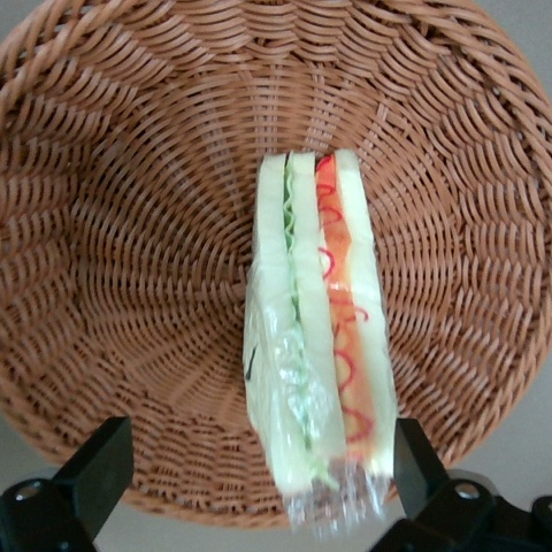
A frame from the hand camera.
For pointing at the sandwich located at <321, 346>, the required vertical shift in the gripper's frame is up.
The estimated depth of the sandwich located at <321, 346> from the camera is 17.0 centimeters.
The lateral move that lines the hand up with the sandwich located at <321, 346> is 2.0 centimeters right.
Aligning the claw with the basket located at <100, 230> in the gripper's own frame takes 9.1 centimeters left and 6.7 centimeters up.
